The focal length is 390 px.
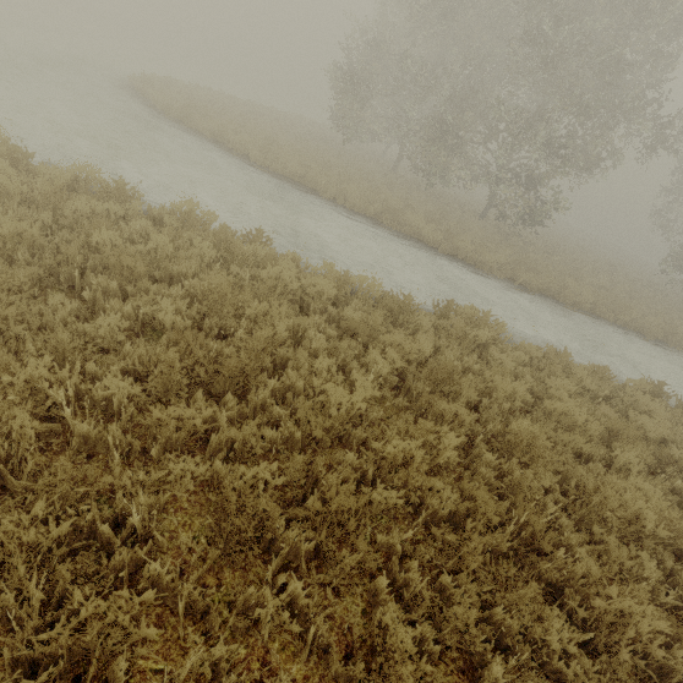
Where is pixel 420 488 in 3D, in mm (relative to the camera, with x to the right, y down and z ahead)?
(867, 1622, 4264)

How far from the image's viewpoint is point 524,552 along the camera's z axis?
4301mm

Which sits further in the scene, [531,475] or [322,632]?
[531,475]

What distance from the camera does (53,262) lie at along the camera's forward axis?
16.5 feet

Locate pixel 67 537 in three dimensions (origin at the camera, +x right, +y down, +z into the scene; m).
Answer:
(-1.78, 1.28, 2.49)

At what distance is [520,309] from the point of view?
1271cm

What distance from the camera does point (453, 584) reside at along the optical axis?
3.39 meters

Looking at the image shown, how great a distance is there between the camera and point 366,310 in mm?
7341

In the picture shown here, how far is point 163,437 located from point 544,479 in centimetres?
451

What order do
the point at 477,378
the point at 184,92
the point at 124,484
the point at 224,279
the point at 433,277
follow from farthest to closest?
the point at 184,92 → the point at 433,277 → the point at 477,378 → the point at 224,279 → the point at 124,484

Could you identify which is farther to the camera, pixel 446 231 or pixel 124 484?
pixel 446 231

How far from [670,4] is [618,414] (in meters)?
15.3

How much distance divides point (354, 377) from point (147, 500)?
2.97m

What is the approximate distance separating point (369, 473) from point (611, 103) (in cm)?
2092

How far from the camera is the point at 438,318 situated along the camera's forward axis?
849 centimetres

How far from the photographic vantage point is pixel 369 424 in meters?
5.15

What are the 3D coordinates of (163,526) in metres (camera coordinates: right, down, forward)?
(-1.46, 1.52, 3.15)

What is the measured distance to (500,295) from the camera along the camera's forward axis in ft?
43.0

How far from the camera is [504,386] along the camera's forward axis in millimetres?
6265

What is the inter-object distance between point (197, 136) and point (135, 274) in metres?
13.7

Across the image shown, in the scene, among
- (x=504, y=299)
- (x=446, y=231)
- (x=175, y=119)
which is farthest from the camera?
(x=175, y=119)

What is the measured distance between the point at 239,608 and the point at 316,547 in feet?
2.75

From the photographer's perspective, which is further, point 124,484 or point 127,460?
point 127,460
